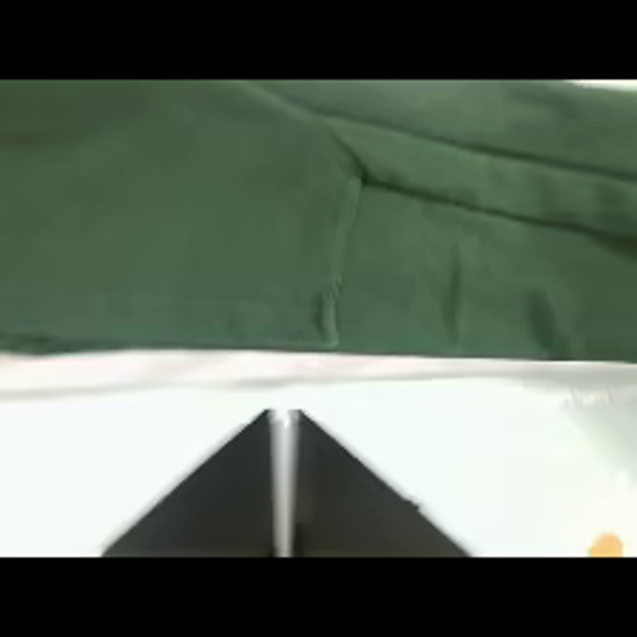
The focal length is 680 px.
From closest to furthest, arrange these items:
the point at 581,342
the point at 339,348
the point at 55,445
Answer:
the point at 55,445 < the point at 339,348 < the point at 581,342

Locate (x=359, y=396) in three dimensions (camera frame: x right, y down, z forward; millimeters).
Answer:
(33, 36, 362)

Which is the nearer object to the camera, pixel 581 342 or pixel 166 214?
pixel 166 214

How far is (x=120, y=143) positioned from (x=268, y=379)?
0.129 m

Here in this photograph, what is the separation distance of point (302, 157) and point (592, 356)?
0.781ft

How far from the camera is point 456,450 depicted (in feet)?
1.291

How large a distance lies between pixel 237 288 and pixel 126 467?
0.097 metres

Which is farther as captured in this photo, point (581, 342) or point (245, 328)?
point (581, 342)

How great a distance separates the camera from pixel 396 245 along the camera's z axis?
375 millimetres

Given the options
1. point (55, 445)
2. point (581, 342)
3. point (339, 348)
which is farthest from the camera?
point (581, 342)

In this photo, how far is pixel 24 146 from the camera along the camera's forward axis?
282 millimetres

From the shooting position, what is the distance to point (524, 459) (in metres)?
0.420

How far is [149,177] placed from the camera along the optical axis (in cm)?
30.7

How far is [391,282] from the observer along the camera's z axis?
1.220ft

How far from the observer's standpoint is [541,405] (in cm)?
42.7

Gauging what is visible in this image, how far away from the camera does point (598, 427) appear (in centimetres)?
45.3

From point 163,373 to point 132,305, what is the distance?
34 millimetres

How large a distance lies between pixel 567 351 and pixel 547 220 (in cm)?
8.4

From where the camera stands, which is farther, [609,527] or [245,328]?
[609,527]

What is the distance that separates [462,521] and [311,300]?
0.161 metres

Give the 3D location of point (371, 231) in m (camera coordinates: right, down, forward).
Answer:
(0.040, -0.053, 0.368)

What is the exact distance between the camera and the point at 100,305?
0.975ft

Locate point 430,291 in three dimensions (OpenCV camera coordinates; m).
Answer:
(0.075, -0.021, 0.385)
